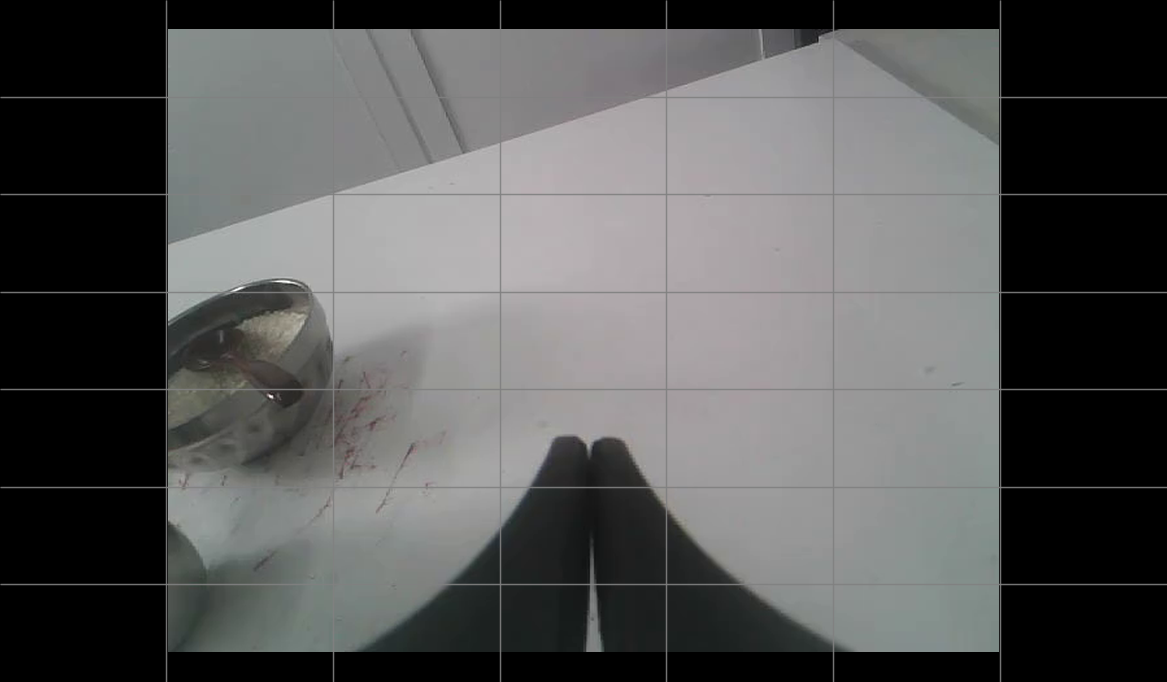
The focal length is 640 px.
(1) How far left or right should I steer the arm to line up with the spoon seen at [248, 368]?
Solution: left 18.5 centimeters
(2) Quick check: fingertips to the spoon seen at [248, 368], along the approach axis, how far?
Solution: 22.8 centimeters
